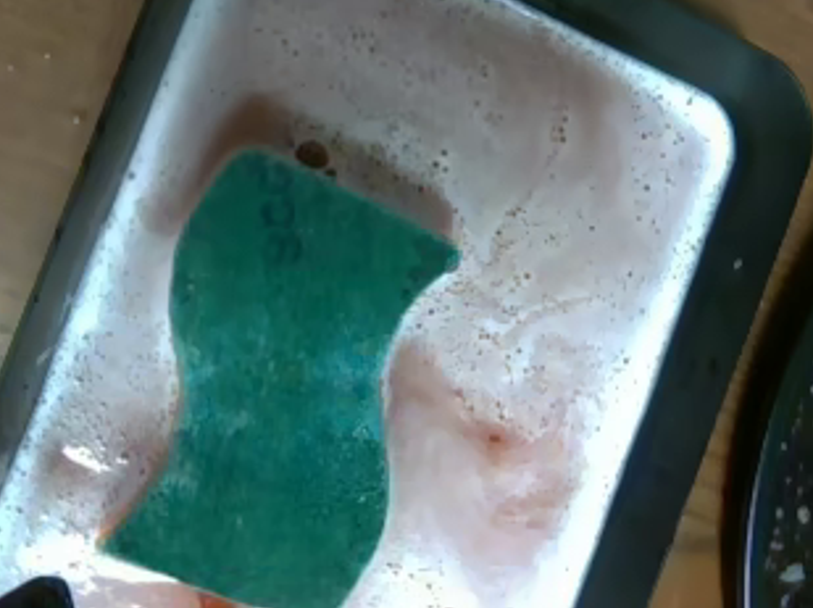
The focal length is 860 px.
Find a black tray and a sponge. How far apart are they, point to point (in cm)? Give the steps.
Black tray: pixel (740, 75), depth ~ 27.6 cm
Sponge: pixel (306, 267), depth ~ 23.3 cm
Gap in the image plane ~ 14.9 cm
Depth gap = 27.6 - 23.3 = 4.3 cm
Straight-line distance = sqrt(gap in the image plane**2 + depth gap**2) = sqrt(14.9**2 + 4.3**2) = 15.5 cm
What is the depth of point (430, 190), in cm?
25.7
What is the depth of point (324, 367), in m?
0.234
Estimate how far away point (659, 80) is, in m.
0.272
